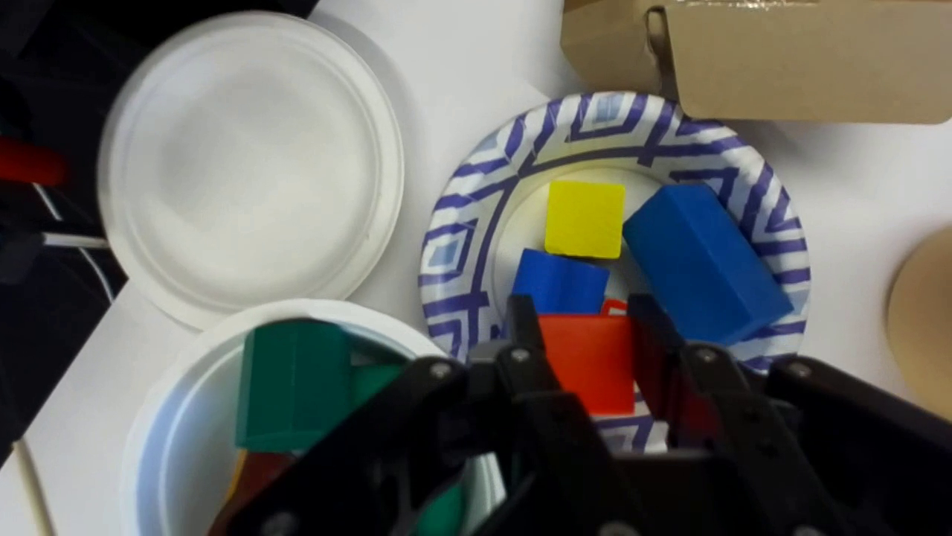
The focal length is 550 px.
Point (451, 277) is 3cm above the work surface.
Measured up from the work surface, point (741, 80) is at 4cm.
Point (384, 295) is 0cm above the work surface.
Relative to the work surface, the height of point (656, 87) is 3cm.
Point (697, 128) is 4cm above the work surface.
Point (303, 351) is 6cm above the work surface.
